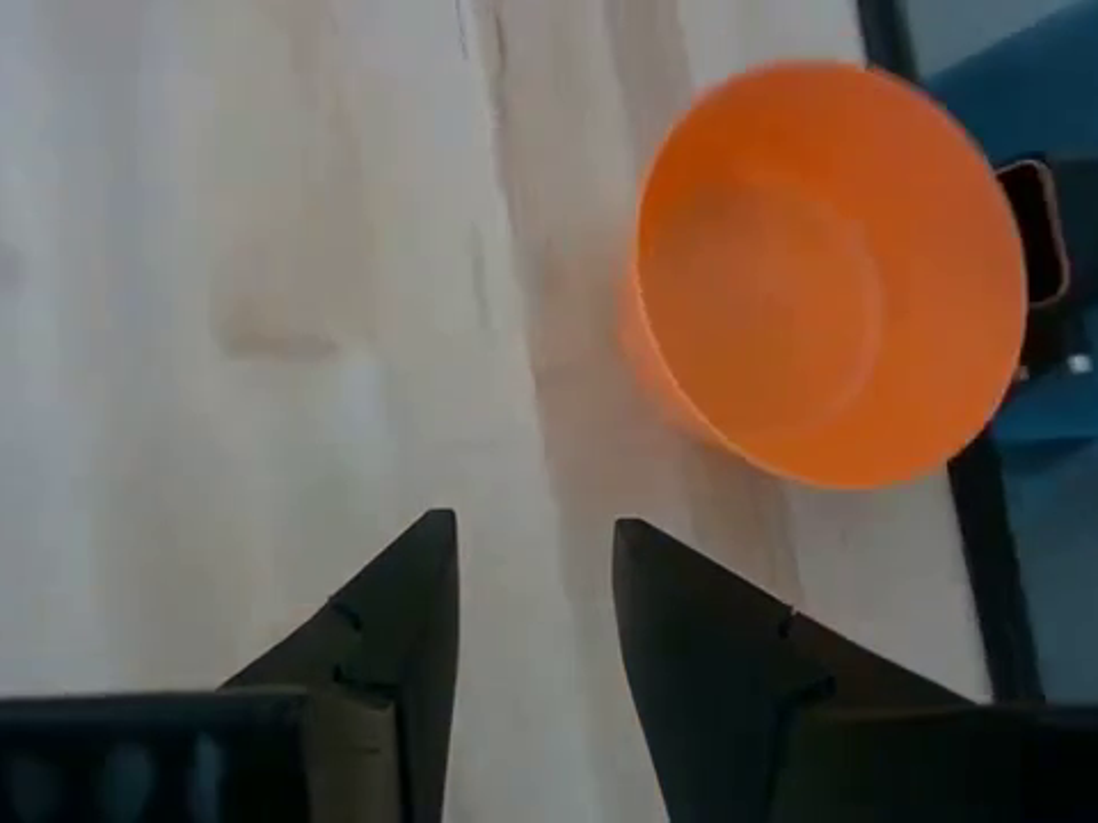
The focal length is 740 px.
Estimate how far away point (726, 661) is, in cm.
7.0
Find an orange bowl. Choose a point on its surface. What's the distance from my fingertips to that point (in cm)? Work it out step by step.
Where the fingertips would meet: at (546, 547), depth ~ 11.0 cm
Orange bowl: at (824, 318), depth ~ 24.8 cm
Forward = object depth - fingertip depth = 24.8 - 11.0 = 13.8 cm
Right of the fingertips ~ 10.7 cm
Down from the fingertips ~ -5.3 cm
Total distance = sqrt(forward**2 + right**2 + down**2) = sqrt(13.8**2 + 10.7**2 + (-5.3)**2) = 18.2 cm
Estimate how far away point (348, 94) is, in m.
0.229
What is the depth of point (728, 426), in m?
0.238
